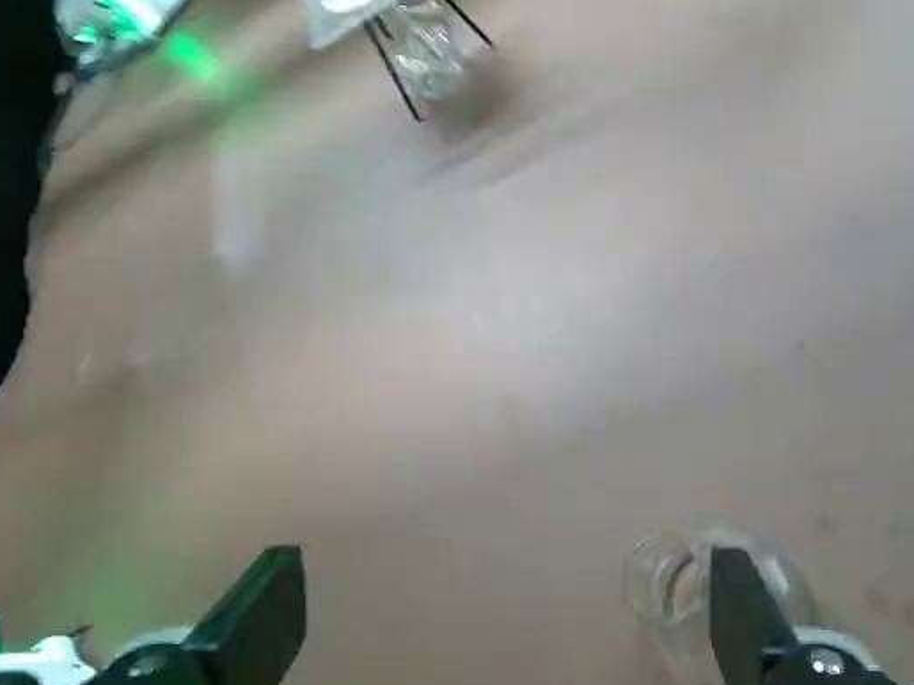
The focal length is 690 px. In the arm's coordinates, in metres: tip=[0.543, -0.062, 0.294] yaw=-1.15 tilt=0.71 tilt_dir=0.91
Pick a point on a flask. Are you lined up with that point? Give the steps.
Flask: at (684, 581)
Going straight down, the gripper lands at: (732, 631)
Error right in the picture ≈ -0.024 m
Error up in the picture ≈ 0.028 m
Picture right, in the arm's axes = (cos(yaw), sin(yaw)) = (cos(-1.15), sin(-1.15)) = (0.408, -0.913)
Picture up, in the arm's axes = (-sin(yaw), cos(yaw)) = (0.913, 0.408)
Move = error right · picture right + error up · picture up = -0.024 · (0.408, -0.913) + 0.028 · (0.913, 0.408) = (0.016, 0.033) m
Goal = tip + move = (0.543, -0.062) + (0.016, 0.033) = (0.559, -0.029) m
Distance to move = √(0.016² + 0.033²) = 0.037 m
Lined up (within 0.02 m)? 0.037 ≥ 0.02, so no
